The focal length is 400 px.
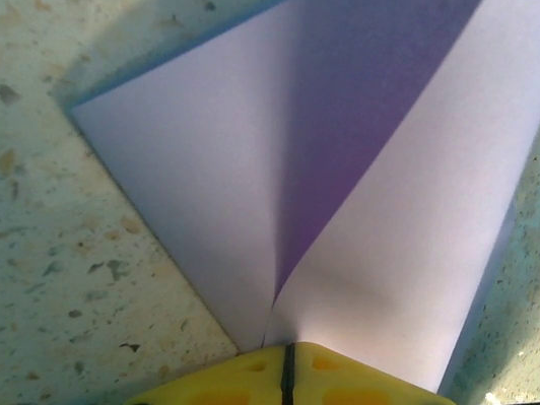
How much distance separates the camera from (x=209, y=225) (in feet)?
0.233

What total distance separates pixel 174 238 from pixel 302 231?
28 mm

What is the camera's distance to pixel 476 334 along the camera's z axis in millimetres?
151

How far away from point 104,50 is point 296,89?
3.3 cm

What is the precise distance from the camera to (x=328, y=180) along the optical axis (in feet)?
0.277

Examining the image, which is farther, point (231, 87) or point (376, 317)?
point (376, 317)

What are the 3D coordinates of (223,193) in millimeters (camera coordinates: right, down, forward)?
(-8, -2, 71)

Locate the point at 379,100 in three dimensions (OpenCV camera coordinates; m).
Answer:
(0.024, -0.022, 0.087)

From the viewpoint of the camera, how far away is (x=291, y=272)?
8.5 centimetres

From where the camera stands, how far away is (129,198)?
0.063 meters

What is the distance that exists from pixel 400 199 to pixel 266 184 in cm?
4.2

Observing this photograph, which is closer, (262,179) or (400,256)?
(262,179)

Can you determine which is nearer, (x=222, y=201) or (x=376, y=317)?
(x=222, y=201)

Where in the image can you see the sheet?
[361,179]

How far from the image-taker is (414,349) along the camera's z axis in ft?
0.407

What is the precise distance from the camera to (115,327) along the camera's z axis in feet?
0.218

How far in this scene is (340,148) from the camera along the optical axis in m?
0.084
